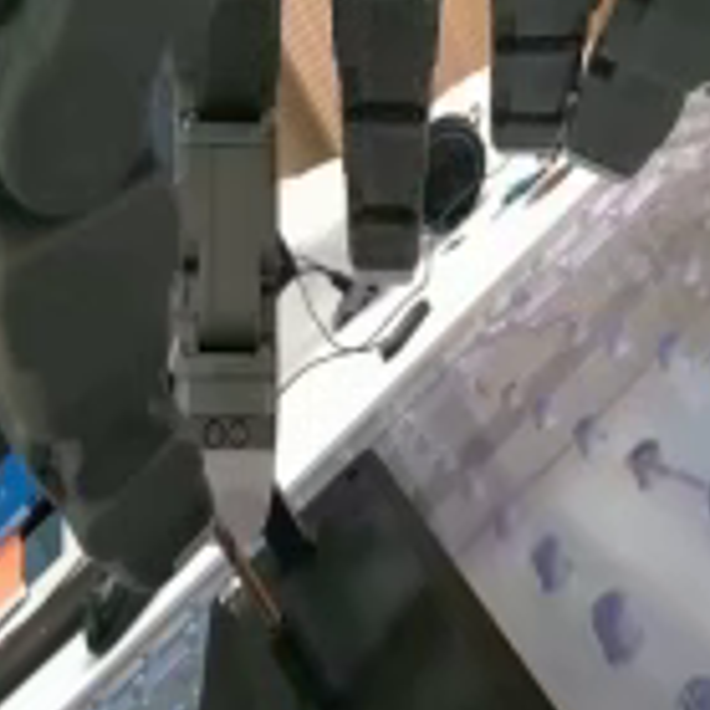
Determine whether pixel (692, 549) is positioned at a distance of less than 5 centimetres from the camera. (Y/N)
N

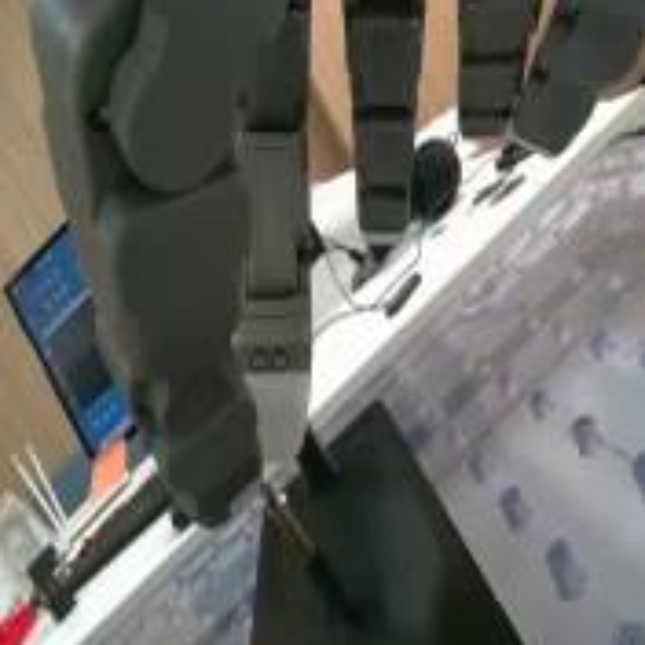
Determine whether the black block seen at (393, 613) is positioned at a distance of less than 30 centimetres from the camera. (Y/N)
Y

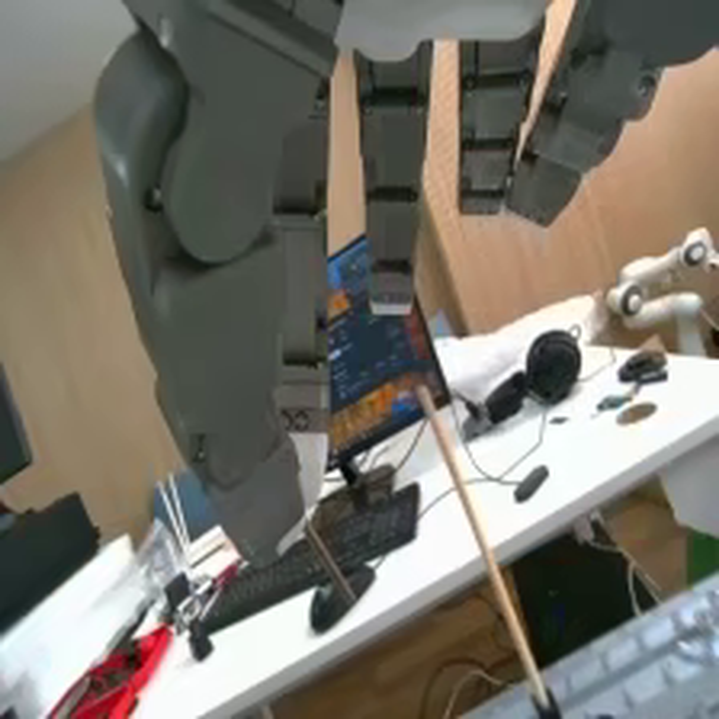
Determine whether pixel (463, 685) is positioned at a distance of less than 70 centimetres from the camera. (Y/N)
N

